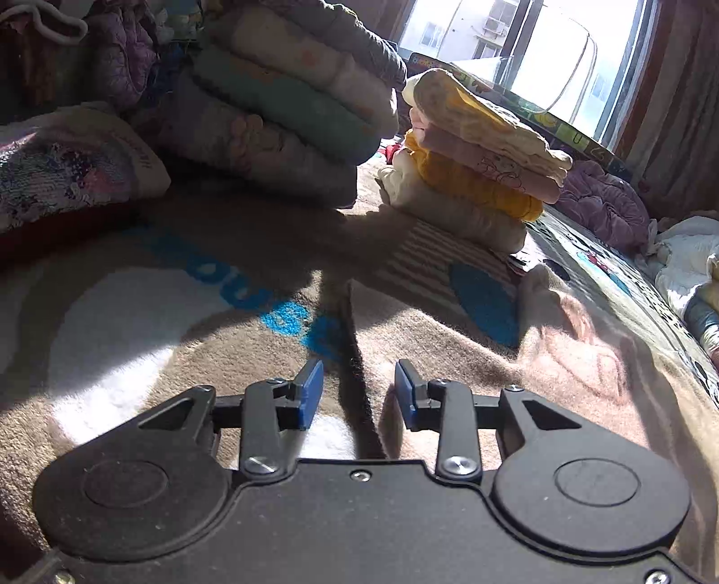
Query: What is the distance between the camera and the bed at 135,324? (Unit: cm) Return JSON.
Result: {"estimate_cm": 15.3}
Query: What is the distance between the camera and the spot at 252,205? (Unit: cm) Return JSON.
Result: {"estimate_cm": 31.2}
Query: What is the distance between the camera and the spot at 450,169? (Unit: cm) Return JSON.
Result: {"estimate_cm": 40.1}
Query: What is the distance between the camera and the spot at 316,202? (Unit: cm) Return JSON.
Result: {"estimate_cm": 35.4}
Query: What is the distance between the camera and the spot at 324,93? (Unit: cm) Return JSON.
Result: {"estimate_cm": 29.4}
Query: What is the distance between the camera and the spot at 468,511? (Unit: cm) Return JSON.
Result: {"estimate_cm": 4.9}
